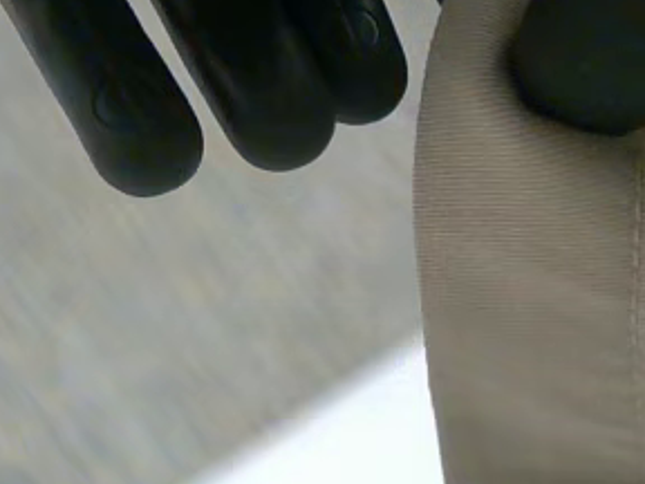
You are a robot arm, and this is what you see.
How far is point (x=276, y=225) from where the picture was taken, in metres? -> Roughly 0.747 m from the viewpoint.
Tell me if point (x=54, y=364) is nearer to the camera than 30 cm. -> No
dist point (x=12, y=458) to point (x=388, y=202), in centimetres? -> Around 38.3 cm.
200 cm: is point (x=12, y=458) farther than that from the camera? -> No
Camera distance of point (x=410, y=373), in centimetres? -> 73.3 cm, roughly.
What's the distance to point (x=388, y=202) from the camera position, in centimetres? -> The camera is 75.2 cm from point (x=388, y=202).
